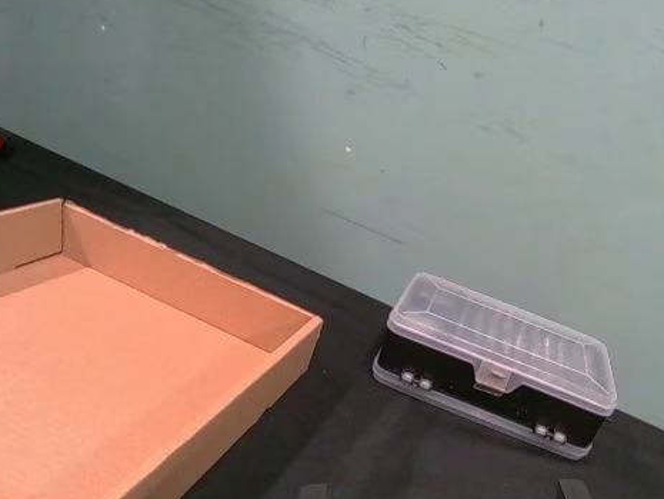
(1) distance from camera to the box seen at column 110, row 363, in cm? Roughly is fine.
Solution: 31
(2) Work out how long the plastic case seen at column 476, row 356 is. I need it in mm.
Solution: 151
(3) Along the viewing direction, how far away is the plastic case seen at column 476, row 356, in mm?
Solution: 353
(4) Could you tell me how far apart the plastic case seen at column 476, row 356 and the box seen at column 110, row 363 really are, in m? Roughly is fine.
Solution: 0.21
